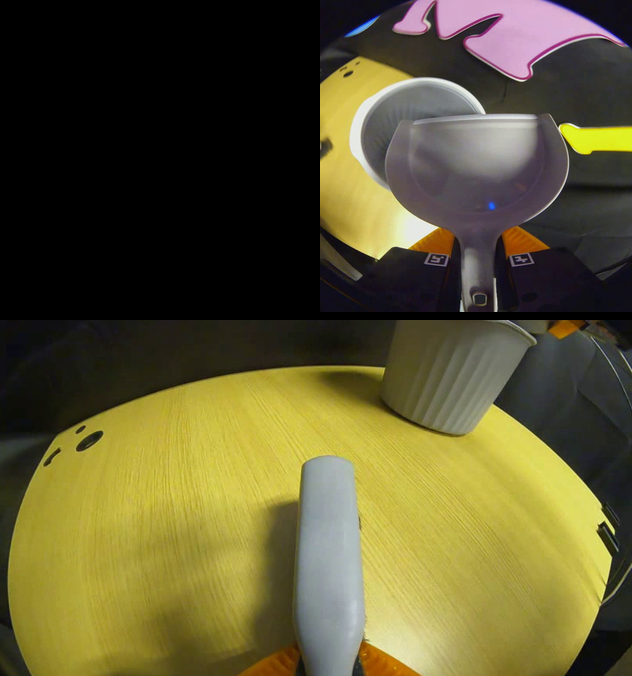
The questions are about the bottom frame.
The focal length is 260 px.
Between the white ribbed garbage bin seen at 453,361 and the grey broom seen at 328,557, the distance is twenty-nine centimetres.
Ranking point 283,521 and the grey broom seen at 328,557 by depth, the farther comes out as point 283,521.
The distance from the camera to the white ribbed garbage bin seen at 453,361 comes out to twenty-two centimetres.
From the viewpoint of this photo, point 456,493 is twenty-four centimetres away.
